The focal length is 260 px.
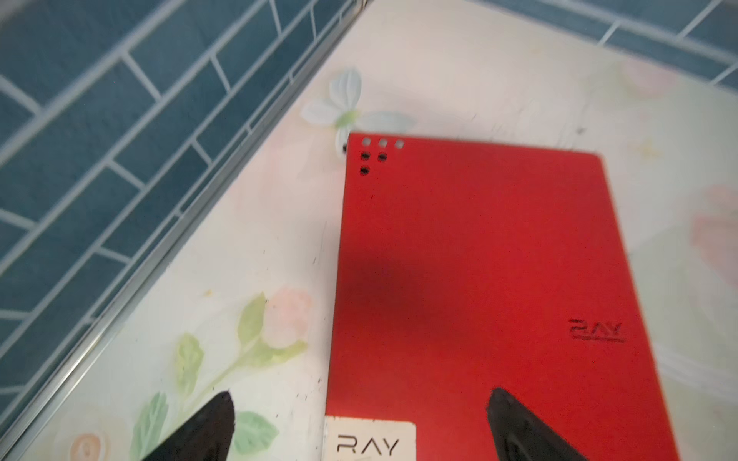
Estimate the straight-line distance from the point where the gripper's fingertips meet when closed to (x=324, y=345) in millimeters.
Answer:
114

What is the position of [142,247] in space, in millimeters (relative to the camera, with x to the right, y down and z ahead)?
(-230, -3, 273)

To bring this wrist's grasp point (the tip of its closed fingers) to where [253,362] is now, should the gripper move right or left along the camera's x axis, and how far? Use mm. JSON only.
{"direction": "left", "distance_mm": 81}

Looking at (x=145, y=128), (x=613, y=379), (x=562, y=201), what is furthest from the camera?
(x=145, y=128)

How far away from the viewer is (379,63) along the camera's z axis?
0.297 m

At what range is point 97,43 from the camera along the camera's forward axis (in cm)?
19.0

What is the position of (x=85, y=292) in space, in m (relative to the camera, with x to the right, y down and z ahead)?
(-0.257, 0.036, 0.242)

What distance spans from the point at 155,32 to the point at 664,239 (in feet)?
1.539

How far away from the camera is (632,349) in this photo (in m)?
0.153

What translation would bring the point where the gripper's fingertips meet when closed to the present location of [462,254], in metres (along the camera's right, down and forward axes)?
(0.069, -0.048, 0.074)

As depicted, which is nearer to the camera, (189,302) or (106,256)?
(189,302)

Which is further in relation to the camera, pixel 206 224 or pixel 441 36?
pixel 441 36

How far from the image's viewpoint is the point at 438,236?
0.172 metres

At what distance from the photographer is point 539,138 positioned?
26.2cm

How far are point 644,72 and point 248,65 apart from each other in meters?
0.450

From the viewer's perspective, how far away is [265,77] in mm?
320

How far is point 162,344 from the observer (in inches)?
8.10

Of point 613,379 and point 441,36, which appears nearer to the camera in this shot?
point 613,379

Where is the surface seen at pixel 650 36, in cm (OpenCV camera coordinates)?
(30.5, -21.1, 27.2)

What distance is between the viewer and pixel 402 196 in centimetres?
18.4

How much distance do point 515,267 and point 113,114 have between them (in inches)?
13.01

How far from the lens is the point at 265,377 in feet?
0.644

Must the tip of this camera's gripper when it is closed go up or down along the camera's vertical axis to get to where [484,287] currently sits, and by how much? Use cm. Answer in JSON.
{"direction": "up", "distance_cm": 2.9}

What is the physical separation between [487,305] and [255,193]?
217mm

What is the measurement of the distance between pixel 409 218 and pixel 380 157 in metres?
0.054

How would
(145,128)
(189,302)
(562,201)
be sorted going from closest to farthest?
(562,201), (189,302), (145,128)

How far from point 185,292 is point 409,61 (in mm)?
324
